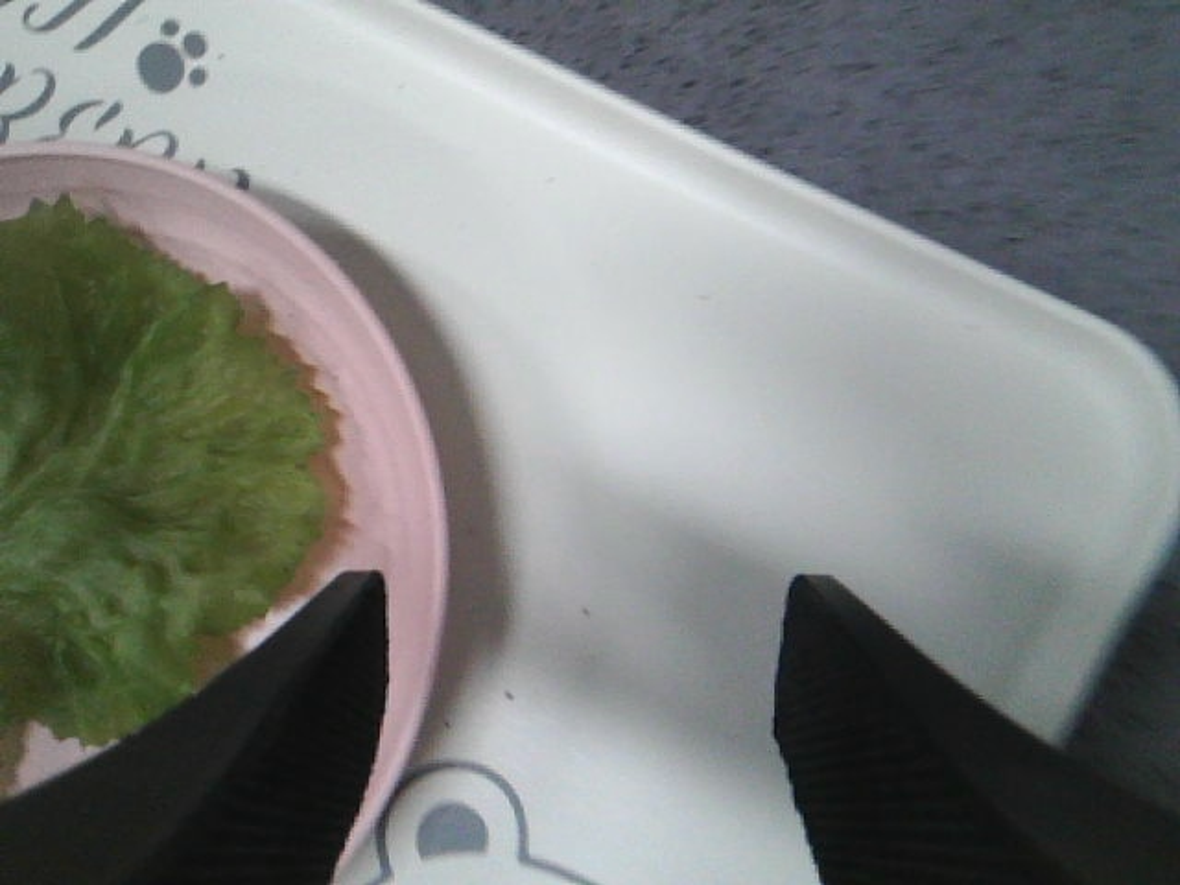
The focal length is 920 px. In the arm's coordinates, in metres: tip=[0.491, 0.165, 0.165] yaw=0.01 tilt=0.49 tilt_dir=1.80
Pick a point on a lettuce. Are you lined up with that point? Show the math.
Lettuce: pixel (161, 493)
Spot straight below the gripper: (629, 587)
Error right in the image ≈ -0.110 m
Error up in the image ≈ 0.021 m
Image right, in the arm's axes = (cos(yaw), sin(yaw)) = (cos(0.01), sin(0.01)) = (1.000, 0.010)
Image up, in the arm's axes = (-sin(yaw), cos(yaw)) = (-0.010, 1.000)
Move = error right × image right + error up × image up = -0.110 × (1.000, 0.010) + 0.021 × (-0.010, 1.000) = (-0.110, 0.020) m
New position = tip + move = (0.491, 0.165) + (-0.110, 0.020) = (0.381, 0.185) m
Length of the move = √((-0.110)² + 0.020²) = 0.112 m
Lined up (within 0.02 m)? 0.112 ≥ 0.02, so no
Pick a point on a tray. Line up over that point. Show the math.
Tray: pixel (707, 386)
Spot straight below the gripper: (629, 587)
Error right in the image ≈ 0.018 m
Error up in the image ≈ 0.050 m
Image right, in the arm's axes = (cos(yaw), sin(yaw)) = (cos(0.01), sin(0.01)) = (1.000, 0.010)
Image up, in the arm's axes = (-sin(yaw), cos(yaw)) = (-0.010, 1.000)
Move = error right × image right + error up × image up = 0.018 × (1.000, 0.010) + 0.050 × (-0.010, 1.000) = (0.017, 0.050) m
New position = tip + move = (0.491, 0.165) + (0.017, 0.050) = (0.508, 0.215) m
Length of the move = √(0.017² + 0.050²) = 0.053 m
Lined up before the move (within 0.02 m)? 0.053 ≥ 0.02, so no
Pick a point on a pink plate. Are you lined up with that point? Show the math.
Pink plate: pixel (214, 229)
Spot straight below the gripper: (629, 587)
Error right in the image ≈ -0.103 m
Error up in the image ≈ 0.086 m
Image right, in the arm's axes = (cos(yaw), sin(yaw)) = (cos(0.01), sin(0.01)) = (1.000, 0.010)
Image up, in the arm's axes = (-sin(yaw), cos(yaw)) = (-0.010, 1.000)
Move = error right × image right + error up × image up = -0.103 × (1.000, 0.010) + 0.086 × (-0.010, 1.000) = (-0.104, 0.085) m
New position = tip + move = (0.491, 0.165) + (-0.104, 0.085) = (0.387, 0.250) m
Length of the move = √((-0.104)² + 0.085²) = 0.134 m
Lined up (within 0.02 m)? 0.134 ≥ 0.02, so no
